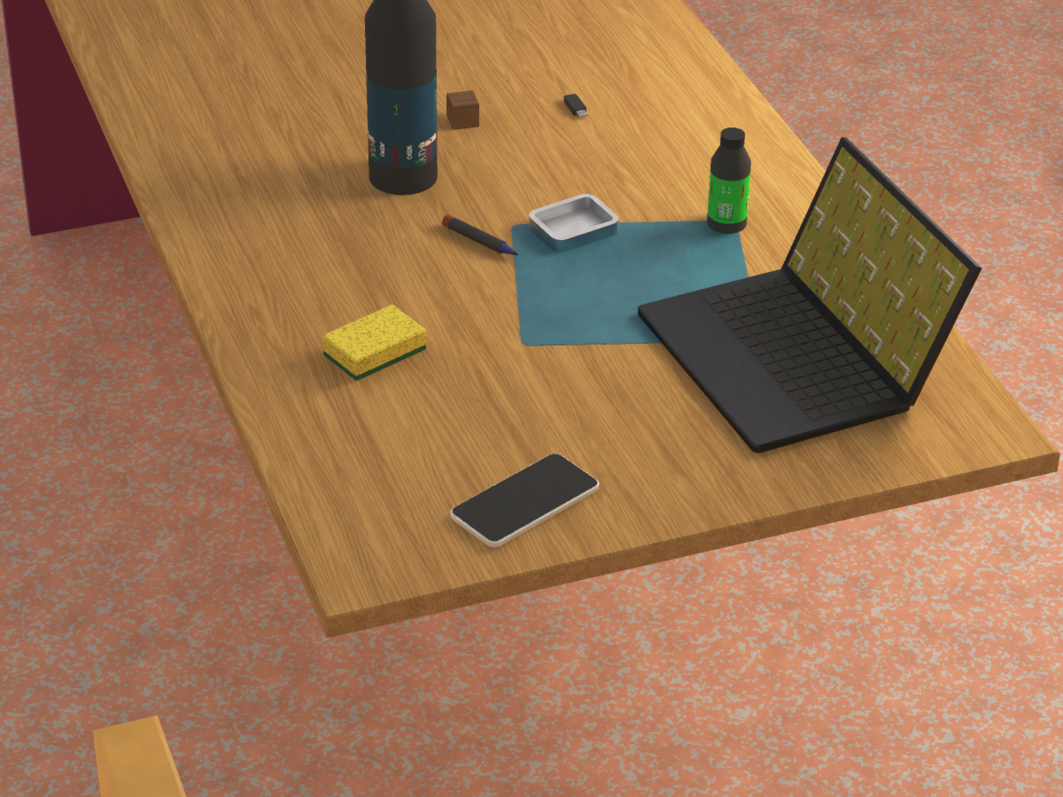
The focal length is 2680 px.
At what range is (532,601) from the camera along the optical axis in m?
3.787

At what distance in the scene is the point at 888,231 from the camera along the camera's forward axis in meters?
3.102

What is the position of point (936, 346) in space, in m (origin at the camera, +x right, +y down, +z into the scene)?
(0.456, -0.058, 3.018)

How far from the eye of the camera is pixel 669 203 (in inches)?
133.96

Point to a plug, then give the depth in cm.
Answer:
(575,105), 357.1 cm

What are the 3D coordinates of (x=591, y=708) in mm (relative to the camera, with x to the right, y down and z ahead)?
(81, 418, 3616)

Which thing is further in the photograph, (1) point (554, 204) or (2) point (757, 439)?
(1) point (554, 204)

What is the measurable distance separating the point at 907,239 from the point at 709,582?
89.2cm

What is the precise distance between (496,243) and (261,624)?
29.58 inches

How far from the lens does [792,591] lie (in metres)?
3.811

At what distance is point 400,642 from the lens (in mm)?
3715

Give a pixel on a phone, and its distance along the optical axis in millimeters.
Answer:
(523,499), 2911 millimeters

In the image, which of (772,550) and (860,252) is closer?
(860,252)

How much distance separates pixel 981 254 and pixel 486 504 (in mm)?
1825

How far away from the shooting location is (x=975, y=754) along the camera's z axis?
3.556 meters

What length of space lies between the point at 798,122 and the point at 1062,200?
0.504 meters

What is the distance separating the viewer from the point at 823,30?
510.7 centimetres

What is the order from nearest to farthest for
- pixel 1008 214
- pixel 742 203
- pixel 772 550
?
pixel 742 203 < pixel 772 550 < pixel 1008 214

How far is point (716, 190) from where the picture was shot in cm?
331.7
